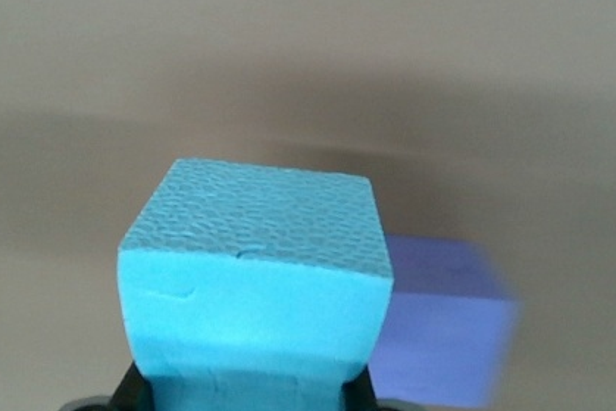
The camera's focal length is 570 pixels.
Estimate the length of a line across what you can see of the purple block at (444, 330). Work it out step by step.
True span: about 8.2 cm
Edges: (435, 406), (455, 240)
Span in pixels = sqrt((455 - 435)^2 + (406 - 240)^2) = 167 px
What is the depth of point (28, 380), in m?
0.333
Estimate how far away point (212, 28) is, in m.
0.269
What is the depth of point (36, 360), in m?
0.328
